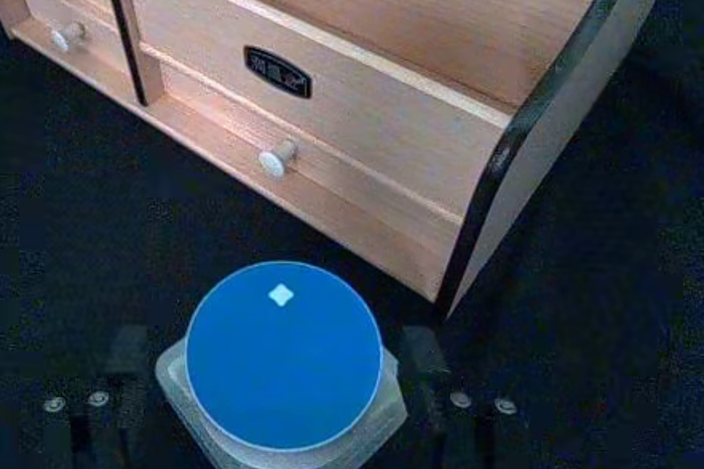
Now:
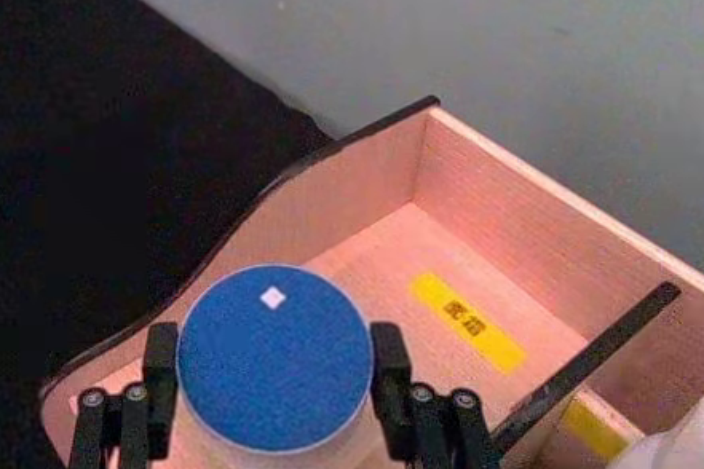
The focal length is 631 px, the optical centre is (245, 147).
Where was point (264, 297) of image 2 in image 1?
moved
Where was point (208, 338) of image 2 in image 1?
moved
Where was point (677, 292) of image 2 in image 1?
out of view
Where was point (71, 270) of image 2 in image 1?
out of view
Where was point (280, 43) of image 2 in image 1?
out of view
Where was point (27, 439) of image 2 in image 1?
out of view
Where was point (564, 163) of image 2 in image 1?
out of view
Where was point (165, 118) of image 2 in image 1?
out of view
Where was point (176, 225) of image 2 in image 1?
out of view
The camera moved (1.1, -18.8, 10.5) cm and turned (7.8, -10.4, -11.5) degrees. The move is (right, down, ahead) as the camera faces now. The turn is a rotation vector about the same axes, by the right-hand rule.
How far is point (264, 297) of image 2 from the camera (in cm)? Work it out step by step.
Match in image 1: it moved, so can't triangulate
Depth ≈ 15.7 cm
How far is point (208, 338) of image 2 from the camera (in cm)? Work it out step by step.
Match in image 1: it moved, so can't triangulate
Depth ≈ 15.3 cm
